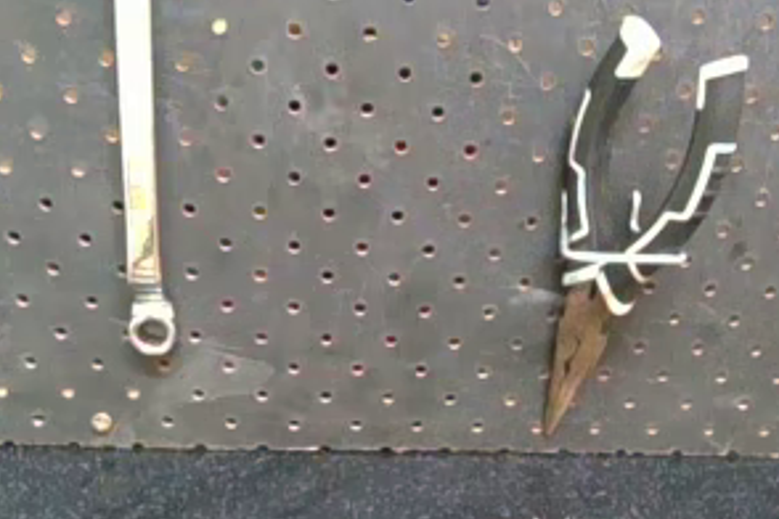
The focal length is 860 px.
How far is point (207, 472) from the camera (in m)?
0.354
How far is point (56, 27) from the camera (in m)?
0.291
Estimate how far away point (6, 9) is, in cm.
28.7
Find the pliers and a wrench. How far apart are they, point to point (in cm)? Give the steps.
Pliers: at (610, 258), depth ≈ 32.7 cm
Wrench: at (152, 329), depth ≈ 34.3 cm
Difference in the image plane ≈ 18.1 cm
Depth difference = 34.3 − 32.7 = 1.6 cm
Straight-line distance = √(difference in the image plane² + depth difference²) = √(18.1² + 1.6²) = 18.2 cm
